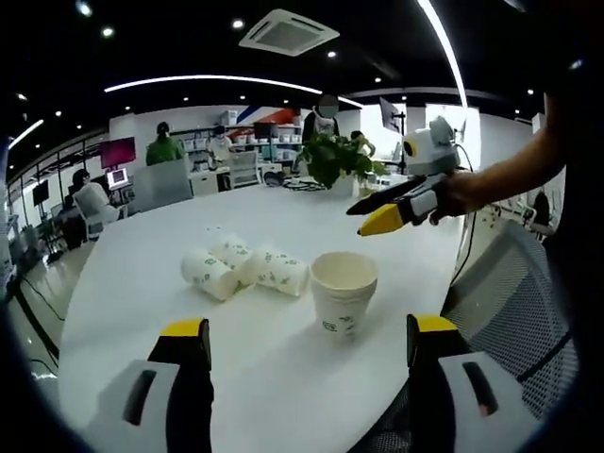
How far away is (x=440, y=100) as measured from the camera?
3677 millimetres

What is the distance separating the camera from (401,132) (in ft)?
6.82

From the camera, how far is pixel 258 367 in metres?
0.18

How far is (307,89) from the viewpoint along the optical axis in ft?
13.54

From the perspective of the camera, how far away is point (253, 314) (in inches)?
10.52

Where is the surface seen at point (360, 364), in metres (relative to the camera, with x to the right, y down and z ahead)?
(0.063, 0.161, 0.185)

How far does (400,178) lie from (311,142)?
1.10m

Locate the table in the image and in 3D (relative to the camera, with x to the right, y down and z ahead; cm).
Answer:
[142,283], at (-35.0, 12.2, 30.4)

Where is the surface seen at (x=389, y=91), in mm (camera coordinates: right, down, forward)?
(2222, -3634, 4146)

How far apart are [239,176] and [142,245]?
2.65 meters

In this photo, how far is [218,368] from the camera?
17.5cm

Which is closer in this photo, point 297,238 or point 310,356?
point 310,356

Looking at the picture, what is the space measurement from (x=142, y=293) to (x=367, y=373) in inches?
16.01

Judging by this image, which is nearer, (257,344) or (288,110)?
(257,344)

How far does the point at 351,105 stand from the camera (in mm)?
5390

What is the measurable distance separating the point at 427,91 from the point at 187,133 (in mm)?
5999

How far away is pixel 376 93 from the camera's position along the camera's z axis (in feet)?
14.59

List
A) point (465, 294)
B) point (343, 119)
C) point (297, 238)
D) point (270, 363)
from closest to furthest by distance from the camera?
point (270, 363)
point (465, 294)
point (297, 238)
point (343, 119)
